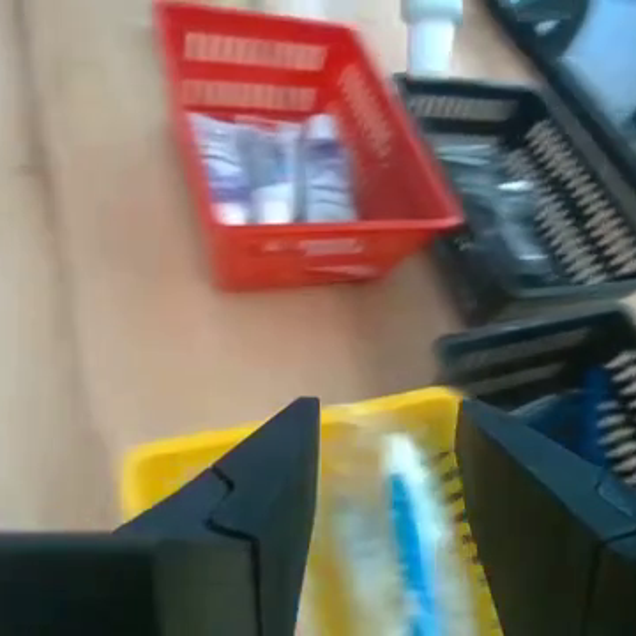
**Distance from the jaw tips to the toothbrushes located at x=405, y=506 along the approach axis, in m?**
Approx. 0.048 metres.

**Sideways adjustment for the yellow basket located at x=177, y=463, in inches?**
Estimate: 2.3 inches to the left.

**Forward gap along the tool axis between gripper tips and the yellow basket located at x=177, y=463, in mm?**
Still 41 millimetres.

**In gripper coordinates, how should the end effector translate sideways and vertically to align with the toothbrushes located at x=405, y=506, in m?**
It's 0.007 metres to the right and 0.059 metres down.

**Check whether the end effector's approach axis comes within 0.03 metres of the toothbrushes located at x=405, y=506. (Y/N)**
N.

